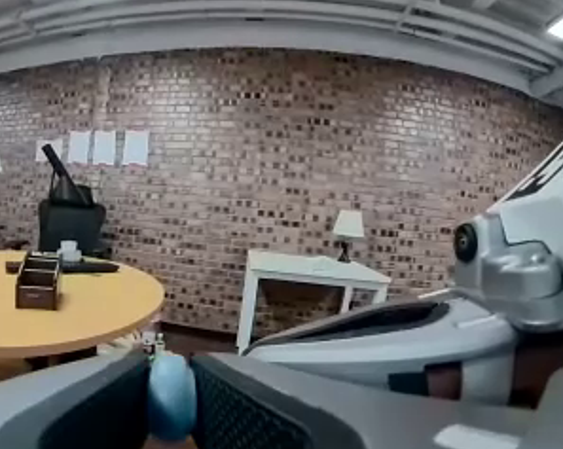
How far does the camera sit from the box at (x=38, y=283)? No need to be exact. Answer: 2 feet
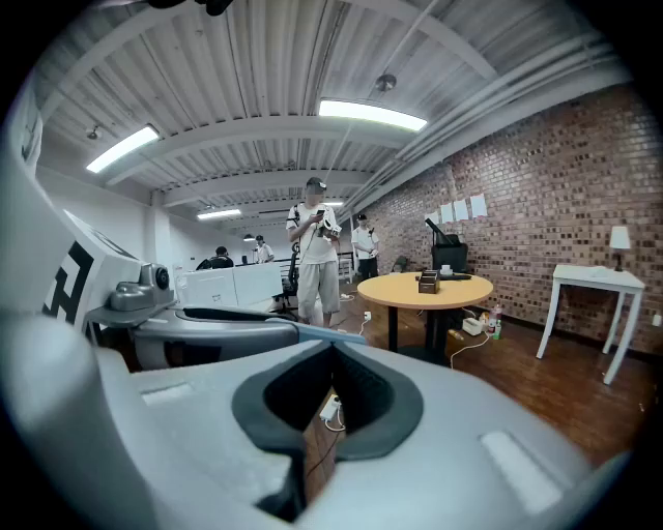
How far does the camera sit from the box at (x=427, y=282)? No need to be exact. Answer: 3 feet
